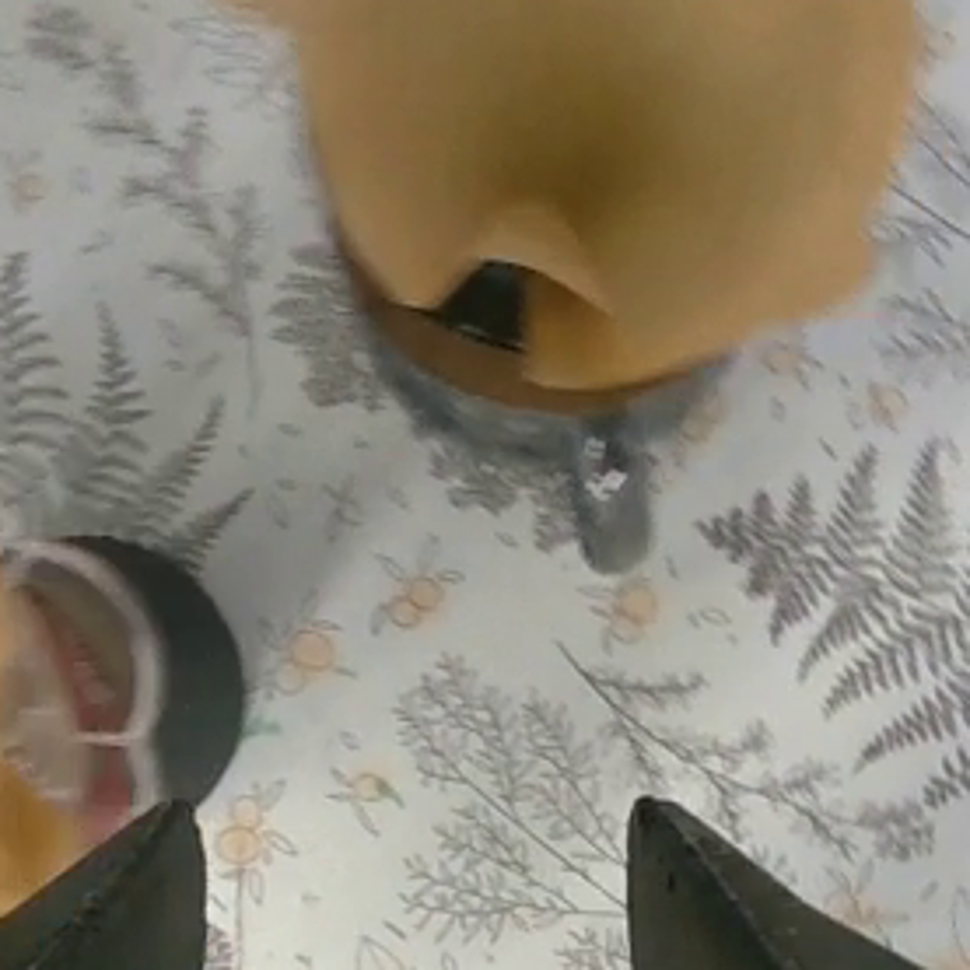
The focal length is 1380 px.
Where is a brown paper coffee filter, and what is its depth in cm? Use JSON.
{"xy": [607, 36], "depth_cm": 24.8}
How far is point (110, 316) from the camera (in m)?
0.397
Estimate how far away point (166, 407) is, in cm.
39.7
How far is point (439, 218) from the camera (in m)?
0.234
